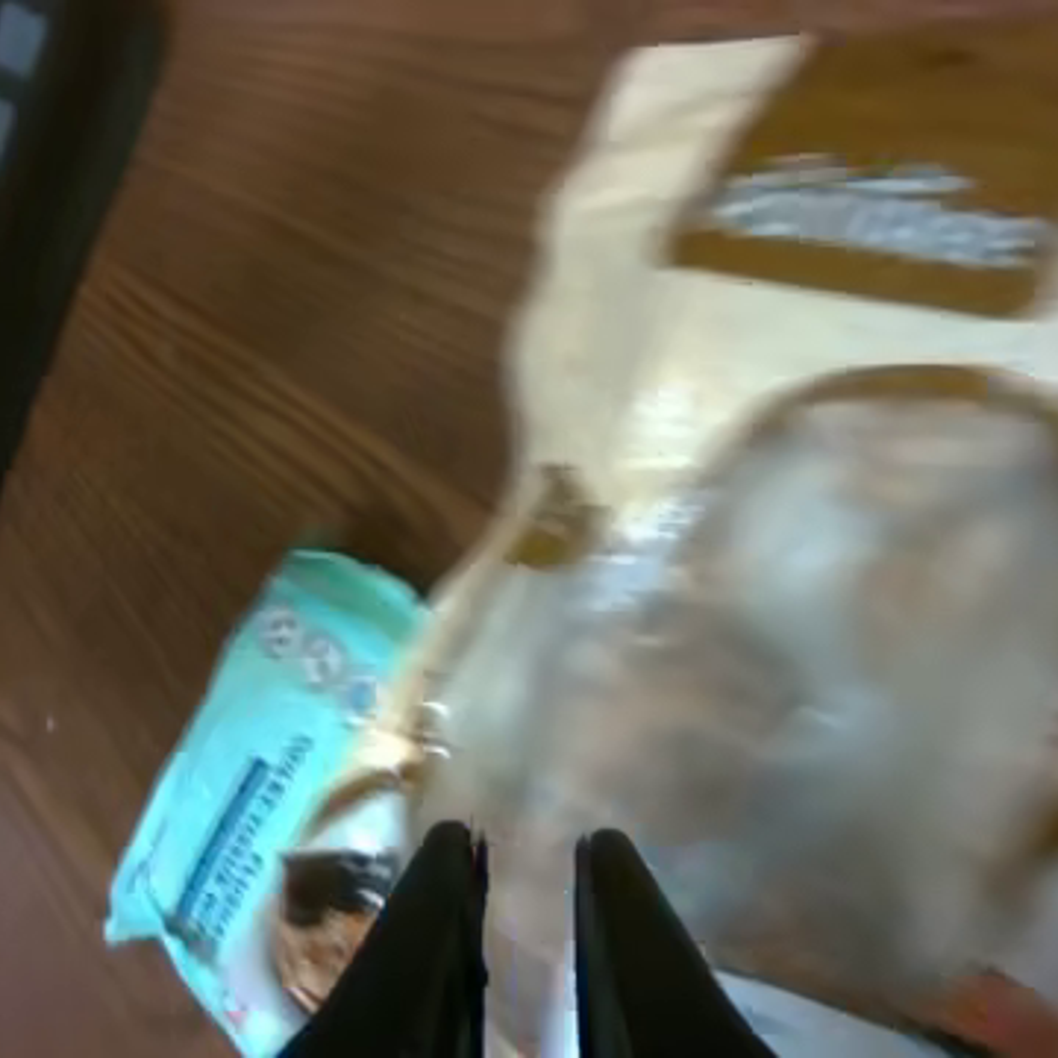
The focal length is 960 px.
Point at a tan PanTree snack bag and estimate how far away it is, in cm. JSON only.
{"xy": [985, 274], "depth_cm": 13.3}
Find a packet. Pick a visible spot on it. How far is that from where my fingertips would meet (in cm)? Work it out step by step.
Where the fingertips would meet: at (554, 875), depth ≈ 9.5 cm
Packet: at (221, 841), depth ≈ 22.3 cm
Forward = object depth - fingertip depth = 22.3 - 9.5 = 12.8 cm
Right of the fingertips ≈ -7.8 cm
Down from the fingertips ≈ 4.0 cm
Straight-line distance = √(forward² + right² + down²) = √(12.8² + (-7.8)² + 4.0²) = 15.5 cm
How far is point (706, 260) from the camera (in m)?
0.172
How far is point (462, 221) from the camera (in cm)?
25.2
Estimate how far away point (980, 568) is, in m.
0.135
